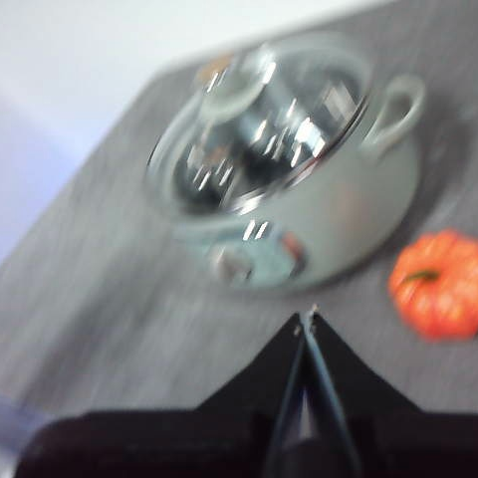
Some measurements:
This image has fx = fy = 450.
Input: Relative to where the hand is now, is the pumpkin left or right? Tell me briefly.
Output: Right!
